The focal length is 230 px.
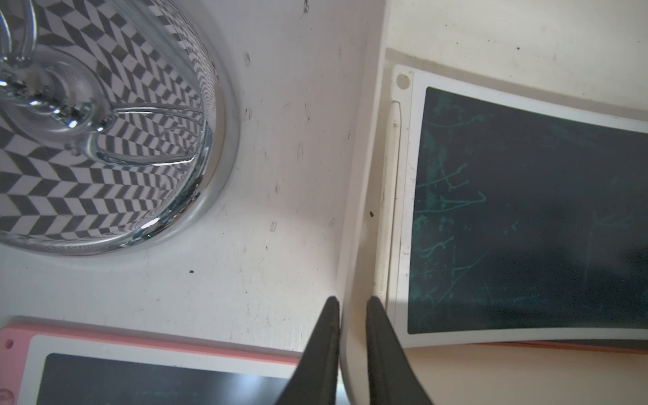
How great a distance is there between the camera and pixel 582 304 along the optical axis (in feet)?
0.608

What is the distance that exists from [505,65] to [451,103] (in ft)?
0.159

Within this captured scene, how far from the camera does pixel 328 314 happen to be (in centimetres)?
8.2

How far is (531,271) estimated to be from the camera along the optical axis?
0.575 feet

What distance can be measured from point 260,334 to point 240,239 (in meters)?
0.062

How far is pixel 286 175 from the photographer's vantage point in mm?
166

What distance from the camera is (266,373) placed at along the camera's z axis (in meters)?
0.153

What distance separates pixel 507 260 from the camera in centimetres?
17.0

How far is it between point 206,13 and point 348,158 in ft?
0.457

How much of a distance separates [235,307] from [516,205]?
8.37 inches

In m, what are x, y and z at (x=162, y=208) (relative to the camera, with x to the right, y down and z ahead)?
(-0.106, 0.001, 0.140)

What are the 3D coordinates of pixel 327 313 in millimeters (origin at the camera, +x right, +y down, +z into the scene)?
(-2, 36, 83)

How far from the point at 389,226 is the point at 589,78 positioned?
18.9 centimetres

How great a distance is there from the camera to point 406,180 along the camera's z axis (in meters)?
0.158

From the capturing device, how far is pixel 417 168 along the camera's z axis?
0.519 feet

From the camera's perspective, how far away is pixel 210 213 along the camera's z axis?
0.520 ft

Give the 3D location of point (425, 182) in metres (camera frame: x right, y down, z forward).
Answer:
(0.065, -0.016, 0.159)

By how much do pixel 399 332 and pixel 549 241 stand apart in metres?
0.136
